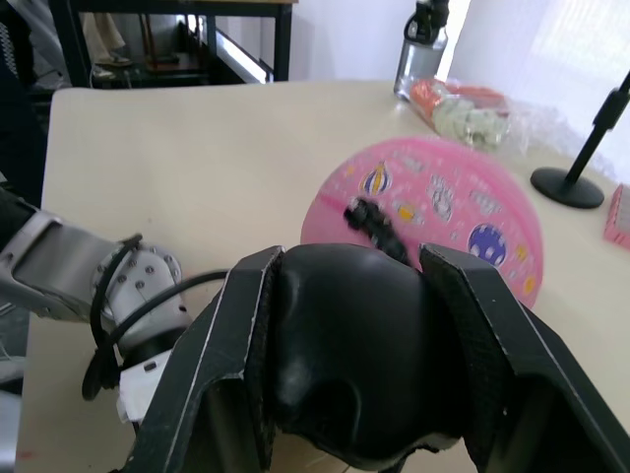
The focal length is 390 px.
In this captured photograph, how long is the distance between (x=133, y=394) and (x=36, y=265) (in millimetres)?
112

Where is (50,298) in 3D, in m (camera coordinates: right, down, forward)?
(-0.170, 0.042, 0.240)

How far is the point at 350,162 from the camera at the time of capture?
28.4 cm

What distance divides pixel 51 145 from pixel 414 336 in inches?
25.01

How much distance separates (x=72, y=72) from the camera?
4.271 feet

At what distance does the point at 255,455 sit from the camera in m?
0.06

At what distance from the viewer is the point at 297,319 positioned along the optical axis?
0.235ft

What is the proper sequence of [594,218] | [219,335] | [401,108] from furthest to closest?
1. [401,108]
2. [594,218]
3. [219,335]

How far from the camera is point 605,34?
0.66 metres

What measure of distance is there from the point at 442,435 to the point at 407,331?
19 millimetres

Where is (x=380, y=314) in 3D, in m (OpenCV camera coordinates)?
(0.012, 0.016, 0.072)

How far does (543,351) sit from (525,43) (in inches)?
36.32

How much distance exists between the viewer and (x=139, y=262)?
0.852 feet

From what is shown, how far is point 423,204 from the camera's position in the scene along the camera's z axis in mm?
237

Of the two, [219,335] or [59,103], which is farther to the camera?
[59,103]

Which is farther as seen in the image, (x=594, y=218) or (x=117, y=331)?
(x=594, y=218)

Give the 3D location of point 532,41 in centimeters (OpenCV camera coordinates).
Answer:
(43.8, -38.6, 77.0)

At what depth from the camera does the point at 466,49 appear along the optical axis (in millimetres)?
919

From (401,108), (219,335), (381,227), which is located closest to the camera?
(219,335)

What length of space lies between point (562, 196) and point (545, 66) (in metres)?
0.35

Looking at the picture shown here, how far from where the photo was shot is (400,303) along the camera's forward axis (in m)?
0.08

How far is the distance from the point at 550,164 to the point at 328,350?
2.369 feet
